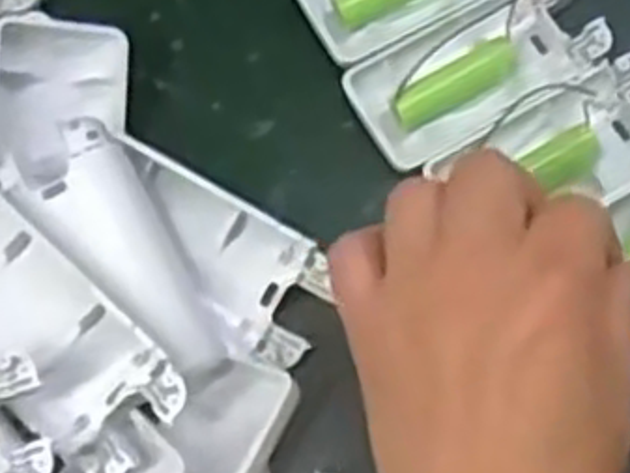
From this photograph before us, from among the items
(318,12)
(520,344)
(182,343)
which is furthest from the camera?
(318,12)

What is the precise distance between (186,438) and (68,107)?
12.4 cm

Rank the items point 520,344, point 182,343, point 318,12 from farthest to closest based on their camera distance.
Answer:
point 318,12, point 182,343, point 520,344

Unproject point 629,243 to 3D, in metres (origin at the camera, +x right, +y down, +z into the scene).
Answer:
(0.110, 0.003, 0.397)

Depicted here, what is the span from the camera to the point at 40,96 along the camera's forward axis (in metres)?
0.416

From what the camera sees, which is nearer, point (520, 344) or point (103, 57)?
point (520, 344)

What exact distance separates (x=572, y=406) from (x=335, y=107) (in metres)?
0.163

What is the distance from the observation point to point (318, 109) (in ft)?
1.414

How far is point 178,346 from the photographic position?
38.4 cm

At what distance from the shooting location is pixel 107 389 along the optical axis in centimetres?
38.1

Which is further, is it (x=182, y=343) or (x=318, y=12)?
(x=318, y=12)

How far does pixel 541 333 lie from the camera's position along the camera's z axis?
31.3cm

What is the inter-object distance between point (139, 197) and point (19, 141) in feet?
0.164

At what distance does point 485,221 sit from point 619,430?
71 mm

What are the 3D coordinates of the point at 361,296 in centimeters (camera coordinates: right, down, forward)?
(1.4, 1.8, 35.0)

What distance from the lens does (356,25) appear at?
1.422ft

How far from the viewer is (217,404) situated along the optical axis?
394 millimetres

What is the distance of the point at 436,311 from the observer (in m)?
0.328

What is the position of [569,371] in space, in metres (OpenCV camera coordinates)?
(0.070, 0.037, 0.314)

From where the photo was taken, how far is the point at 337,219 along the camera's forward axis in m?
0.405

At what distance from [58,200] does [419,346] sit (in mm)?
132

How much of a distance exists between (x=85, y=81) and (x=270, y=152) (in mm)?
71
